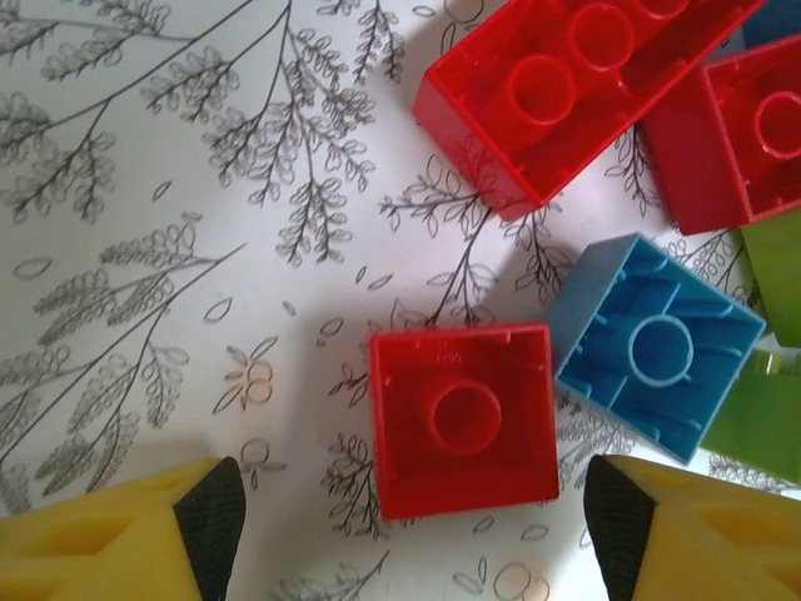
Would the NumPy slice img[:, img.shape[1] // 2:] include the blue brick at (657, 344)?
Yes
With a barrier placed midway between the small red brick at (463, 420) and the blue brick at (657, 344), which side of it in the image, left or right, would the arm reach to grab the blue brick at (657, 344)?
Right
In which direction, right or left, would the lime green brick at (766, 427) travel across the frame if it were brought toward the middle?
Left
To decrease the gap between the small red brick at (463, 420) and the lime green brick at (766, 427) by moving only the small red brick at (463, 420), do I sweep it left or right in the image?
Right
